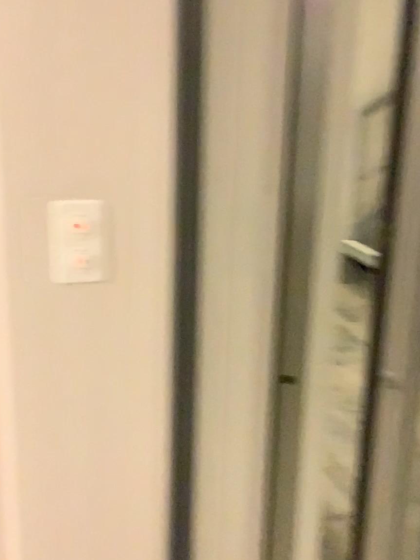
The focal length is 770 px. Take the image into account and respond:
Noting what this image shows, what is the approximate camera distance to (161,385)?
1.47 meters

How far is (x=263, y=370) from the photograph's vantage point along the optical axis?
1.47 m

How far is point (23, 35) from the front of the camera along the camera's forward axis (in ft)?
4.09

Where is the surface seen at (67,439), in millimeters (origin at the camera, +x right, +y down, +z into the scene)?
(-262, 294, 1436)

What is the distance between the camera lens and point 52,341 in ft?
4.50

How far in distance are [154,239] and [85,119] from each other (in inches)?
9.6

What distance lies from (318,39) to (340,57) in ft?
0.10

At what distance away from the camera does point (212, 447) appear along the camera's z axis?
4.67ft

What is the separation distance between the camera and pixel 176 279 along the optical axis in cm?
130

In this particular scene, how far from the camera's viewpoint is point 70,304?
137 cm

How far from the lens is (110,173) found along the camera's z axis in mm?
1324

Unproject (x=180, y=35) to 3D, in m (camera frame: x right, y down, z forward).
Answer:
(-0.05, -0.39, 1.24)

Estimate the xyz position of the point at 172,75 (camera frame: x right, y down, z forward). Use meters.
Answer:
(-0.06, -0.33, 1.27)

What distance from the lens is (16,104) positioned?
4.40 ft
